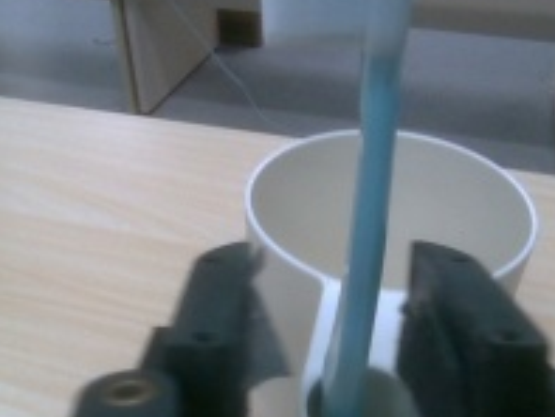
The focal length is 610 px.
Depth order question: does pixel (x=198, y=35) come after pixel (x=440, y=209) going away from the camera? (yes/no)
Yes.
Does pixel (x=508, y=15) appear deeper in the image than pixel (x=167, y=404)? (yes/no)
Yes.
What's the depth of pixel (x=15, y=263) in this frame?
0.288 m.
How far are pixel (x=274, y=223) and pixel (x=15, y=263) from each other?
0.162 m.
